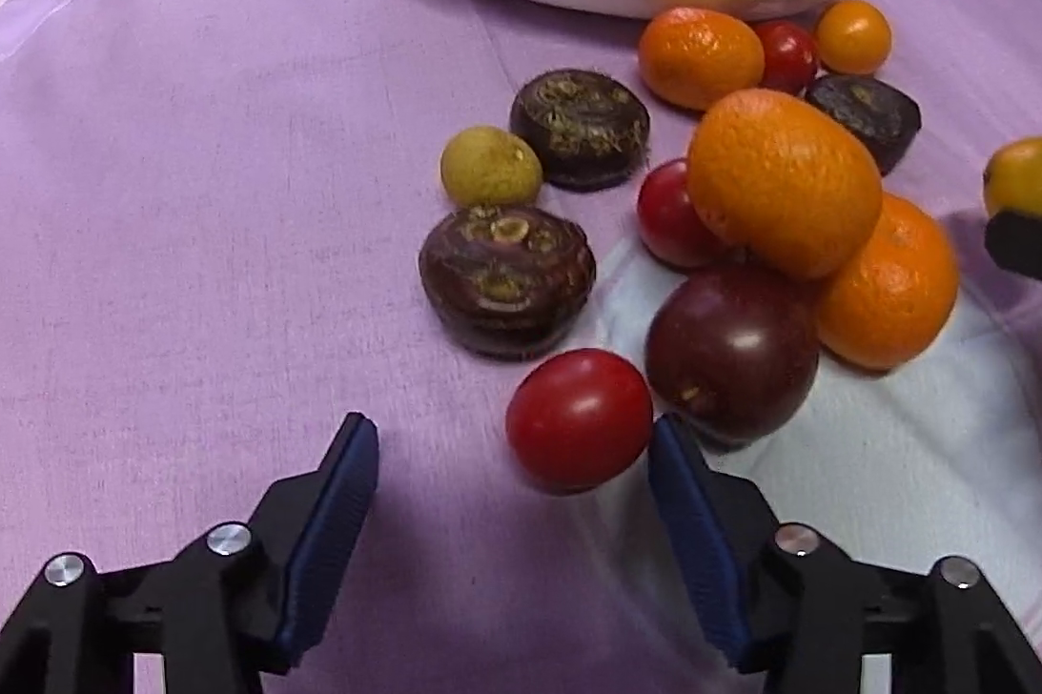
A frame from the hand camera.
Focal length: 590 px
1. The red tomato @ (x=578, y=416) width? A rough figure will do.
roughly 31 millimetres
2. depth from camera for the dark tomato @ (x=729, y=354)
A rough figure will do.
About 111 millimetres from the camera.
